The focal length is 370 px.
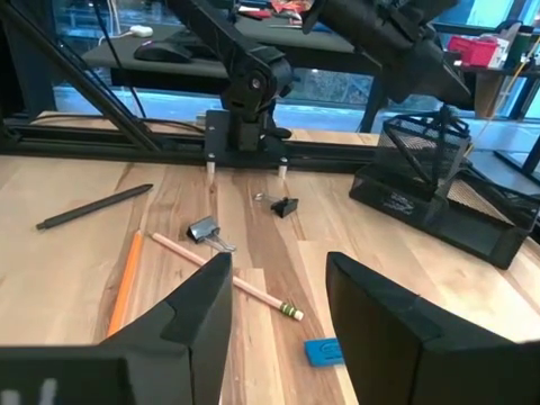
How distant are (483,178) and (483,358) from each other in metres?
0.609

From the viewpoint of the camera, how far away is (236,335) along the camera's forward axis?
29.5cm

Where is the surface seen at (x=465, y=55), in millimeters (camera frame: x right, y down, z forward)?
(1079, -815, 2074)

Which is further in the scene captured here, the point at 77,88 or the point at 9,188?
the point at 77,88

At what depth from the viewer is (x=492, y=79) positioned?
107.74 inches

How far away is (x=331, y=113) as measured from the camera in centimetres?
333.2

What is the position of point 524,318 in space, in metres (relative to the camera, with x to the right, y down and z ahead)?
(0.241, 0.110, 0.357)

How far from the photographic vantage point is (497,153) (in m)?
3.109

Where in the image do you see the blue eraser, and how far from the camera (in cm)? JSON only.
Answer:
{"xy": [324, 351], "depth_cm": 28.7}

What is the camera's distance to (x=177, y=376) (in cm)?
5.1

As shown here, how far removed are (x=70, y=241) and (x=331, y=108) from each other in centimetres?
328.5

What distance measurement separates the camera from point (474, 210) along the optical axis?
0.502 metres

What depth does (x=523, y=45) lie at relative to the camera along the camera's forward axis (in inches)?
85.41

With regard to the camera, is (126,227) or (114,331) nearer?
(114,331)

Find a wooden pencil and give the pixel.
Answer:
(237, 282)

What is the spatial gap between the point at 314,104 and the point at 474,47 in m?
1.526

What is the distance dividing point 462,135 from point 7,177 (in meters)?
0.580

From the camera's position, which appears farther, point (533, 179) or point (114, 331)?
point (533, 179)

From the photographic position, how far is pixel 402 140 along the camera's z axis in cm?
49.8
